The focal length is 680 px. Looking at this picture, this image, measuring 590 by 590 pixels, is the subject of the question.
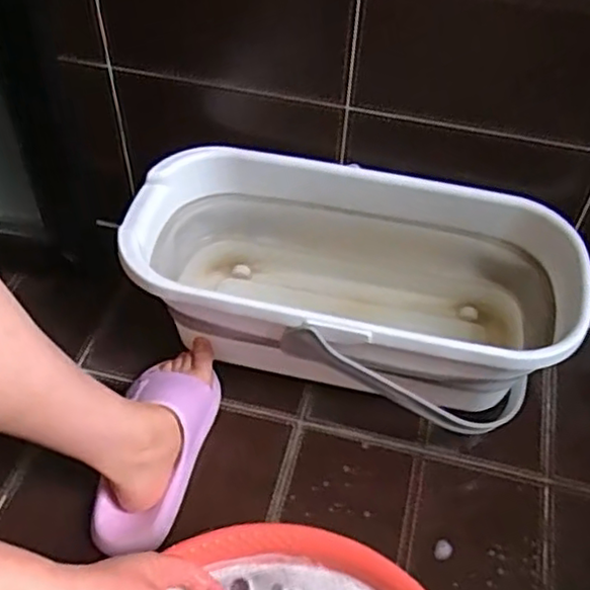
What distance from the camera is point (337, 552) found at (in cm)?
62.2

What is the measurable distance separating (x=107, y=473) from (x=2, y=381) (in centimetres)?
19.3

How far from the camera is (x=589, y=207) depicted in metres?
0.82

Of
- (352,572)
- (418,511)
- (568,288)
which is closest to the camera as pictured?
(352,572)

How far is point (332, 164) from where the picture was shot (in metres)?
0.86

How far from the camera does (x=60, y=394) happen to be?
0.60 m

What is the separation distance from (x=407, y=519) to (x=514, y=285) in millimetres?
330

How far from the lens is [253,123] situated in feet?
2.90

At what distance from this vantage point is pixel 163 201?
0.85m

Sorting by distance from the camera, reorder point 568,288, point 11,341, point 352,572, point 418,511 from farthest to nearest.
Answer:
point 568,288
point 418,511
point 352,572
point 11,341

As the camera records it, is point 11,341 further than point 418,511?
No

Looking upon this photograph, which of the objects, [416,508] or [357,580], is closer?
[357,580]

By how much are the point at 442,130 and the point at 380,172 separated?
3.68 inches

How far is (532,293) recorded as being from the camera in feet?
2.85

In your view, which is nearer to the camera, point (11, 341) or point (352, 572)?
point (11, 341)

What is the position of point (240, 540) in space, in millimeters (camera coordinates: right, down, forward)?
(-51, 229, 619)

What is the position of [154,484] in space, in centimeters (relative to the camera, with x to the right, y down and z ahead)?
(-15.3, 20.6, 72.7)

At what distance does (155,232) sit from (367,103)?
0.973 feet

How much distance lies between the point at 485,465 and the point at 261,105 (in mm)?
522

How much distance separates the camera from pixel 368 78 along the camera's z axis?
2.558 ft

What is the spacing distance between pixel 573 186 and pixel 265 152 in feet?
1.22

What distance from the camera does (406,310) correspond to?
92.7cm

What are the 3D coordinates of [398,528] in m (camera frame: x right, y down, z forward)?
(0.116, 0.261, 0.747)
